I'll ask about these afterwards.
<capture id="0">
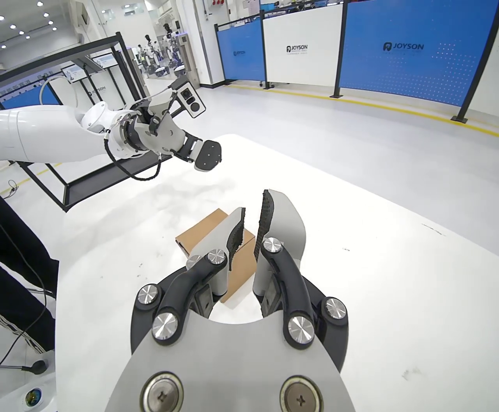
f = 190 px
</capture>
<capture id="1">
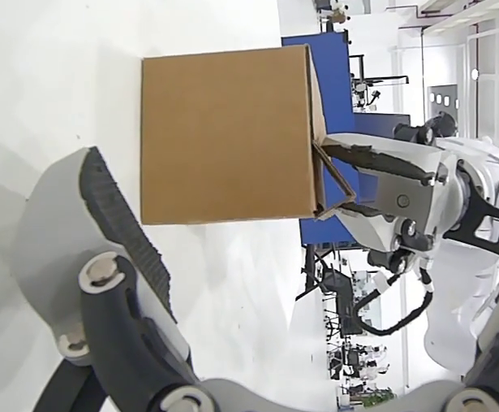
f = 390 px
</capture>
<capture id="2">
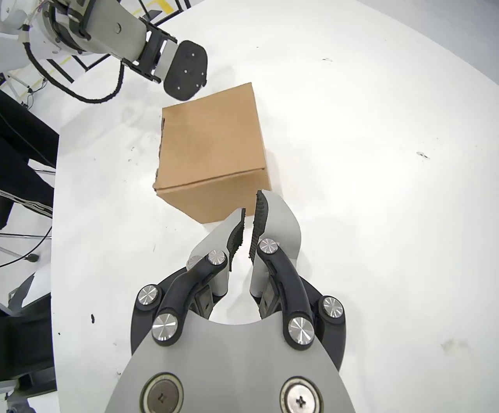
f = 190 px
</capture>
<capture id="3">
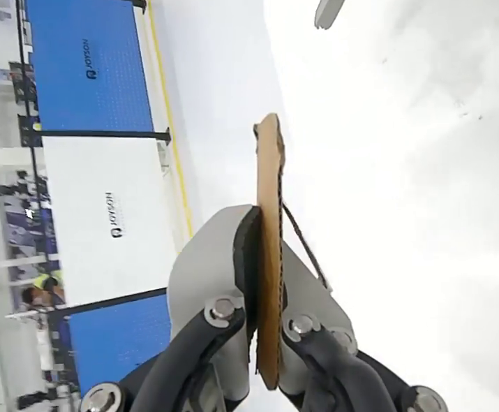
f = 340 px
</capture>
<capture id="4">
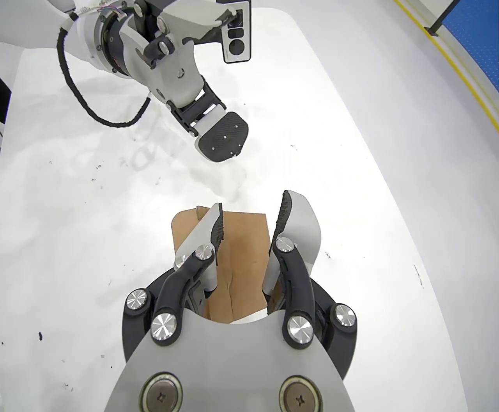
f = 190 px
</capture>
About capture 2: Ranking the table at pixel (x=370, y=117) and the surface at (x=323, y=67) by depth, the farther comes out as the surface at (x=323, y=67).
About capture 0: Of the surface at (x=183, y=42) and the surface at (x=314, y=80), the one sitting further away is the surface at (x=183, y=42).
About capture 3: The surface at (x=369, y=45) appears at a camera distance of 503 millimetres.
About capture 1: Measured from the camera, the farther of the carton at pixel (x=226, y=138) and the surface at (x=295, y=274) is the surface at (x=295, y=274).
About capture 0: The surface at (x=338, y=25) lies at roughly 2014 millimetres from the camera.
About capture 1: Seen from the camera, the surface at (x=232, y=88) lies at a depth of 185 millimetres.
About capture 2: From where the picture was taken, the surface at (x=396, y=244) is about 149 millimetres away.
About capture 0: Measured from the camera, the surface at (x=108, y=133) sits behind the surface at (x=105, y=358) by 86 millimetres.
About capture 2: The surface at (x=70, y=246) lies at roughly 238 millimetres from the camera.
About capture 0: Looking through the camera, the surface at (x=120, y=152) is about 345 millimetres away.
